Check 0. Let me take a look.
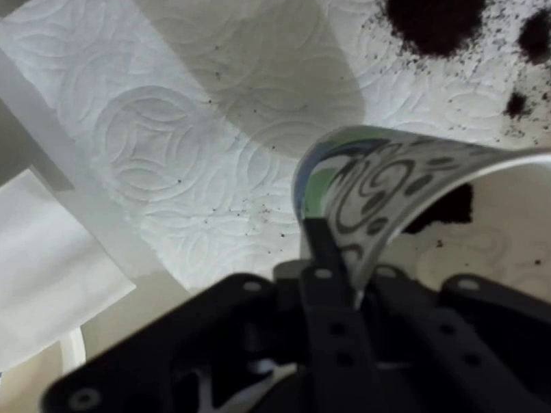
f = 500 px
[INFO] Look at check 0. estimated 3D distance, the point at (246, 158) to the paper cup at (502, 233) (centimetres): 12.3
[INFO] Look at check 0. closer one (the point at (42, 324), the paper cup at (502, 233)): paper cup at (502, 233)
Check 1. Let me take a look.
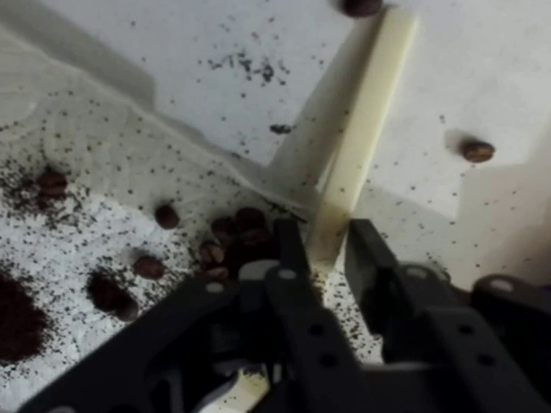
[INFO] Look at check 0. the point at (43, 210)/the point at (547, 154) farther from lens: point at (43, 210)
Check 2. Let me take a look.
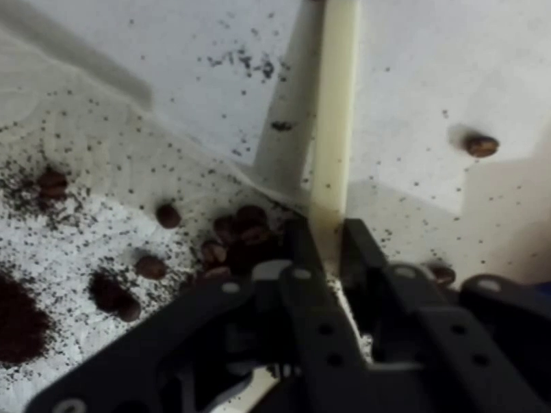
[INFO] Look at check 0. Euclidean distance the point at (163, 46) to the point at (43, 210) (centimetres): 9.6
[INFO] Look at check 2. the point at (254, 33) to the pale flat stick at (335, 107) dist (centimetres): 3.3
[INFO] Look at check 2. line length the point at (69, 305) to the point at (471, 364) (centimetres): 14.2
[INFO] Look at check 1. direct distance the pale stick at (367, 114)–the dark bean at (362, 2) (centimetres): 3.3
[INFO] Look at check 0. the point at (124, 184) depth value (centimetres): 25.6
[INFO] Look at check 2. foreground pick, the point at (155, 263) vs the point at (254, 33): point at (254, 33)
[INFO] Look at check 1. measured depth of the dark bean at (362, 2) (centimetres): 14.9
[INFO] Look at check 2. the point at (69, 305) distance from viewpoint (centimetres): 18.0
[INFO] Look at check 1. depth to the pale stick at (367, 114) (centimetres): 16.2
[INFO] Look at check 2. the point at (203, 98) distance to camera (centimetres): 15.6
